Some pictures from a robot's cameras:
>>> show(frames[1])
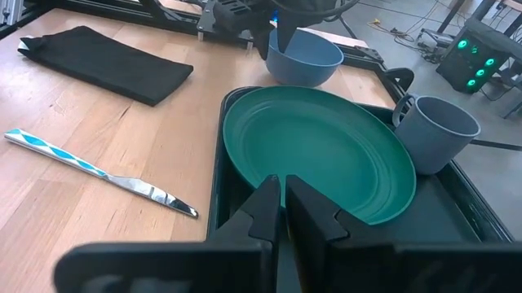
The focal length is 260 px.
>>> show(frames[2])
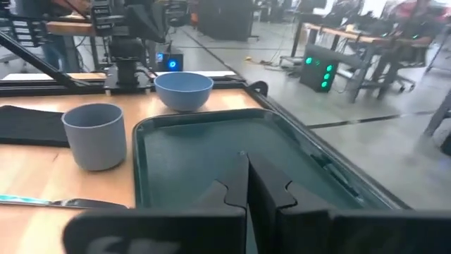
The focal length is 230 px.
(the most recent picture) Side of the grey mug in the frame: left.
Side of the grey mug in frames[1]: right.
